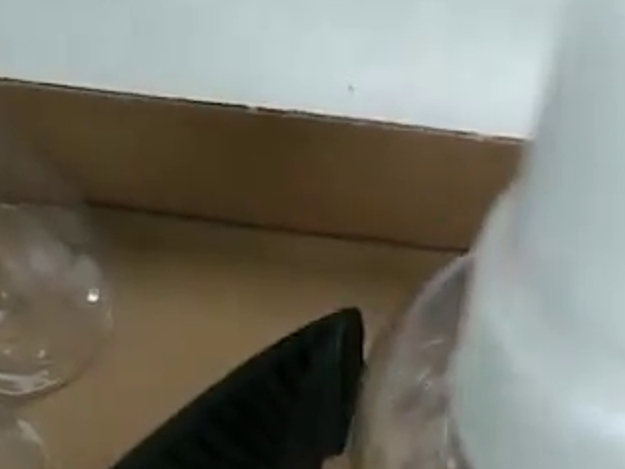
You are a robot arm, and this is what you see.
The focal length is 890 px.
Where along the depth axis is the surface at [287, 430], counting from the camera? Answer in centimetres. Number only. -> 10.6
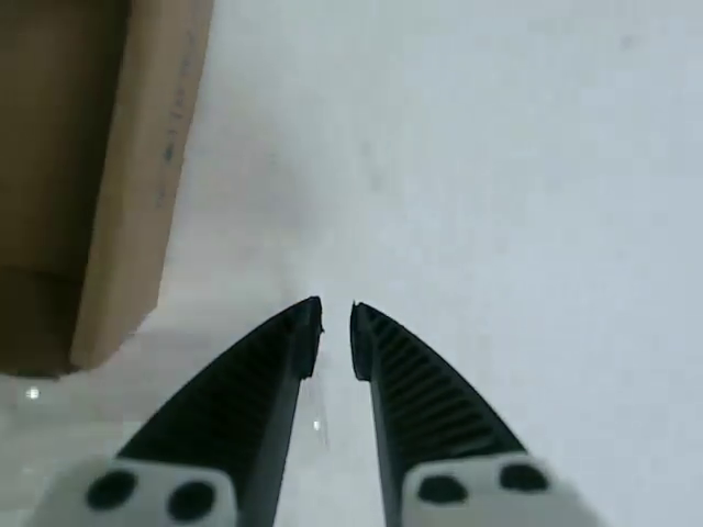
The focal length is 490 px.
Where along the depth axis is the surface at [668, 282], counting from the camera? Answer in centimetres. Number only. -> 18.6
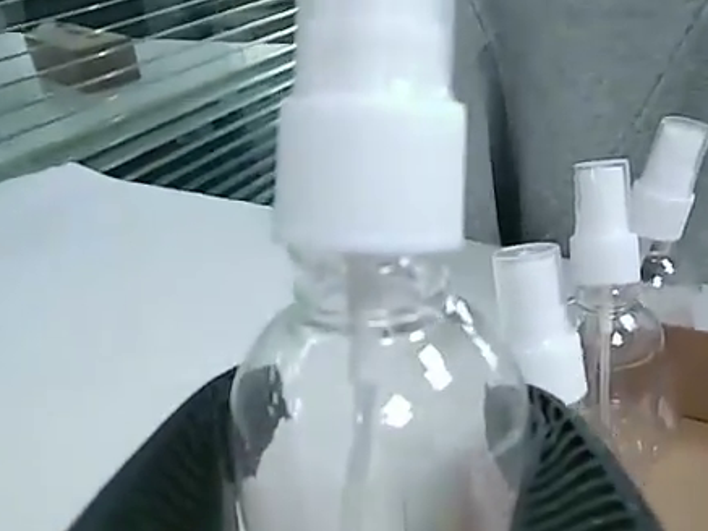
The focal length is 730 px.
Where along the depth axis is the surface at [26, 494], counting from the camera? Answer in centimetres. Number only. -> 37.6
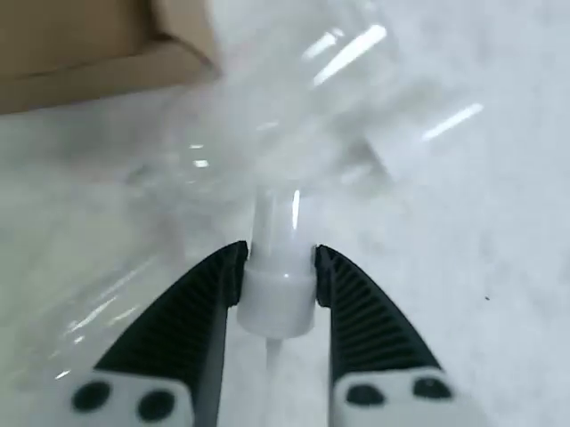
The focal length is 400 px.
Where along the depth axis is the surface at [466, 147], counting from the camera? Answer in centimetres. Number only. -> 16.8
